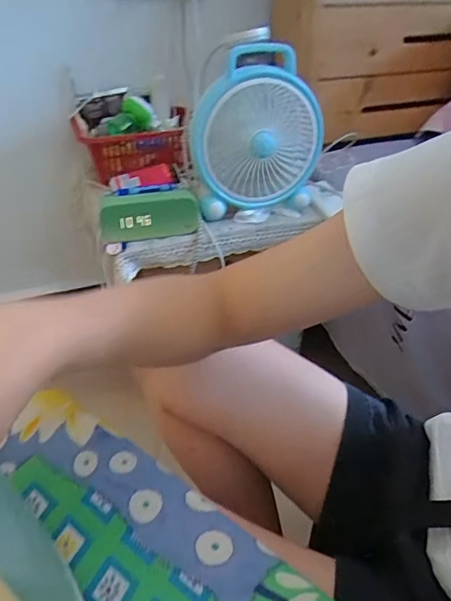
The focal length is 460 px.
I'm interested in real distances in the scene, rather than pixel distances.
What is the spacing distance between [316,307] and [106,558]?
0.725 feet

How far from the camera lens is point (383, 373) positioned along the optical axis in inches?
30.64

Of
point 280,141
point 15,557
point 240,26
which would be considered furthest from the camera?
point 240,26

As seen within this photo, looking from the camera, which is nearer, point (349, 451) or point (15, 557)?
point (15, 557)

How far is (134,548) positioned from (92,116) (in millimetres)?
815

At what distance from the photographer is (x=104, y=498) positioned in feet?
0.894

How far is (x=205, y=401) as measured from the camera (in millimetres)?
495

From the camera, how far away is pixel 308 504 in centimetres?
51.3

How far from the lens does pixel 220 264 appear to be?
0.791 m

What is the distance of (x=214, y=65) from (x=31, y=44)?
0.350 meters

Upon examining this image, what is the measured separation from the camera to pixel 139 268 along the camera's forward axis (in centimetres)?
73.0

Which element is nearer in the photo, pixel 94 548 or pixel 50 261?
pixel 94 548

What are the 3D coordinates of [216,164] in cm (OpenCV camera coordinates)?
(-1.3, -20.8, 70.6)

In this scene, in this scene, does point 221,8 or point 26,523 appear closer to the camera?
point 26,523

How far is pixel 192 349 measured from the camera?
0.348 metres

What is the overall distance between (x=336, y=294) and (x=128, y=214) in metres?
0.434

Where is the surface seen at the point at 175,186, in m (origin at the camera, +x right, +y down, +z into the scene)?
(-0.079, -0.183, 0.738)

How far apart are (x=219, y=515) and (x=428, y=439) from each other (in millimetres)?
304

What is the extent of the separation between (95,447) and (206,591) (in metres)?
0.111

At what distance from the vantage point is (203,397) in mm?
493

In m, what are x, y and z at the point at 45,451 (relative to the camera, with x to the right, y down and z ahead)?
(-0.114, 0.095, 0.293)

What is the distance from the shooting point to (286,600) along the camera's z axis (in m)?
0.233

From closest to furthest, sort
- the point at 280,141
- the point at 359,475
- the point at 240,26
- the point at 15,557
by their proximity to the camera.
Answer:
the point at 15,557 → the point at 359,475 → the point at 280,141 → the point at 240,26
